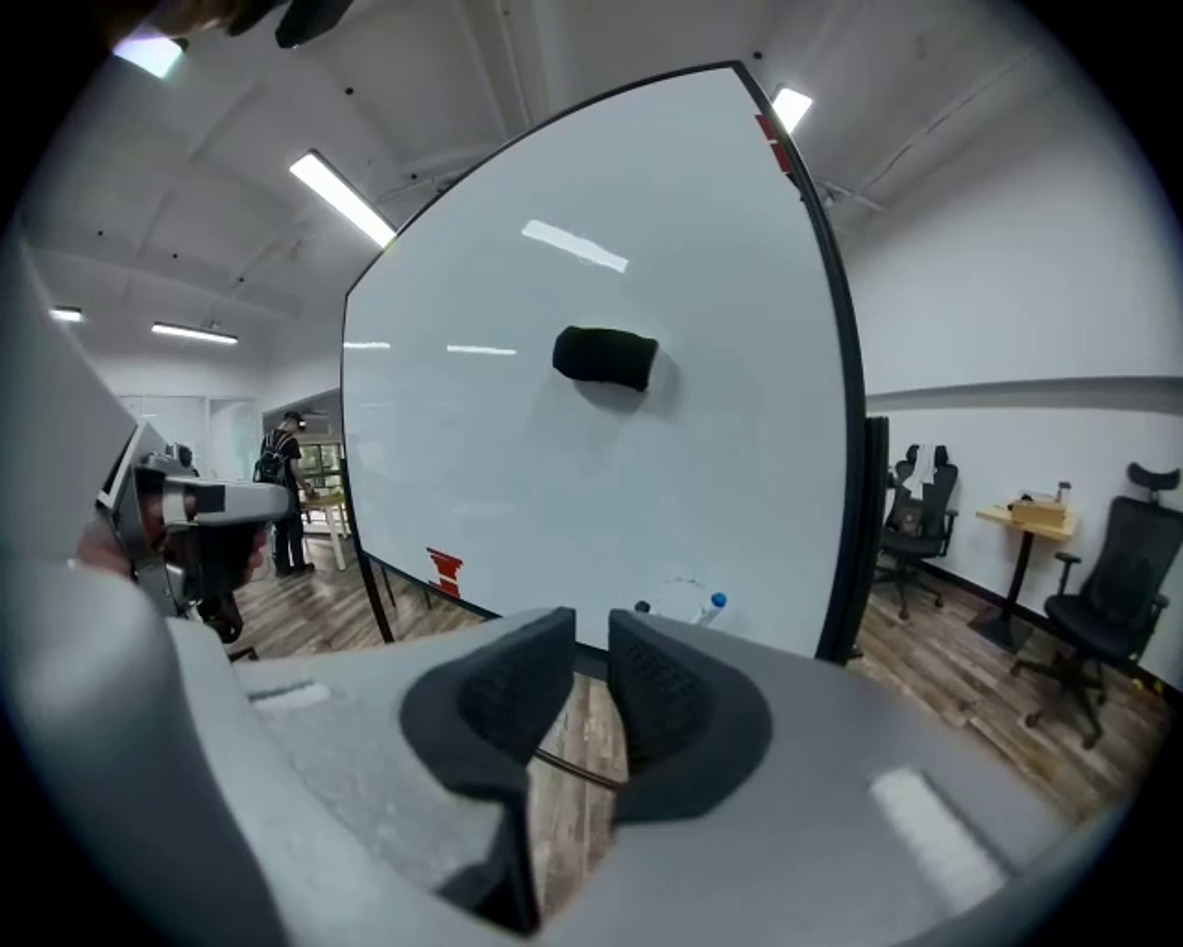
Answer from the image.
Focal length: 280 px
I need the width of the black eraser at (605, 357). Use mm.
Approximately 54 mm

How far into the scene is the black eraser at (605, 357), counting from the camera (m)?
Approximately 0.277 m

